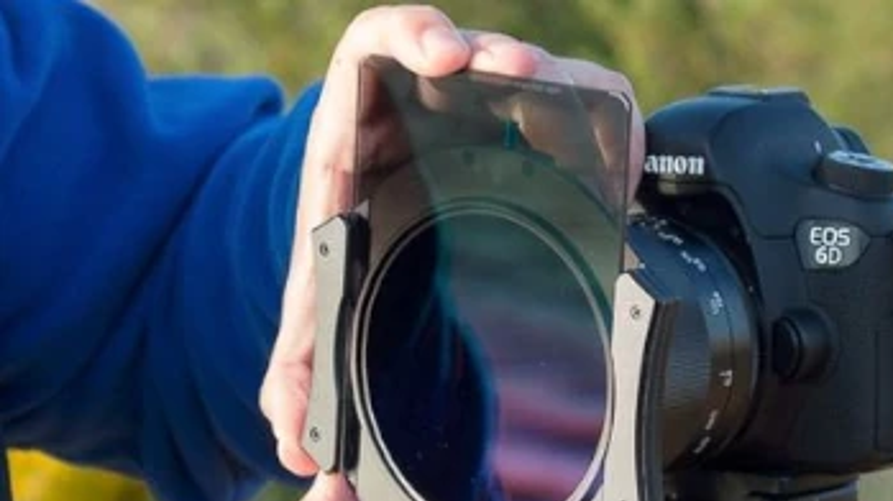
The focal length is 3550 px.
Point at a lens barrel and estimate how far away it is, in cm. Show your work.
Pixel: (699, 341)
Endpoints: (684, 226), (715, 453)
Span in pixels = sqrt((715 - 684)^2 + (453 - 226)^2) = 229 px
True span ≈ 7.0 cm
Distance from the camera = focal length * true span / span in pixels = 3550 * 7.0 / 229 = 108.5 cm
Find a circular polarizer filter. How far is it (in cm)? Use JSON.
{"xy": [487, 369], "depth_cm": 105.7}
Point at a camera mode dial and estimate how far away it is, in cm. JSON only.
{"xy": [858, 175], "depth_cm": 112.6}
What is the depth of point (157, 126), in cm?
138.4
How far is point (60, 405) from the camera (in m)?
1.355
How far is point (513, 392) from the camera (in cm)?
105.0
